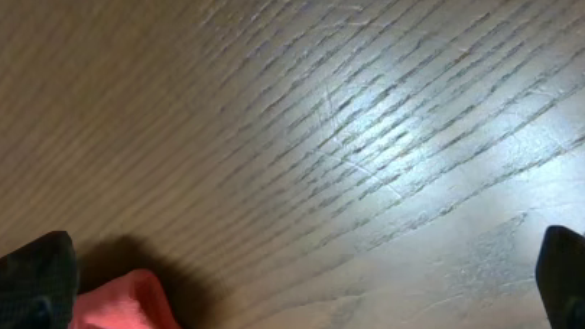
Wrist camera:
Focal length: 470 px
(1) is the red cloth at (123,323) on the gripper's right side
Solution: No
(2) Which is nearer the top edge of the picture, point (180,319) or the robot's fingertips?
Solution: The robot's fingertips
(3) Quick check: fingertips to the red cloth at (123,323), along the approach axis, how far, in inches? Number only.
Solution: 2.8
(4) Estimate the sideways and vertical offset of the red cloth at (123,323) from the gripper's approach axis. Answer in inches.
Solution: left 3.1, down 4.1
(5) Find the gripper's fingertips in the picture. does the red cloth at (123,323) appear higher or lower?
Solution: Lower
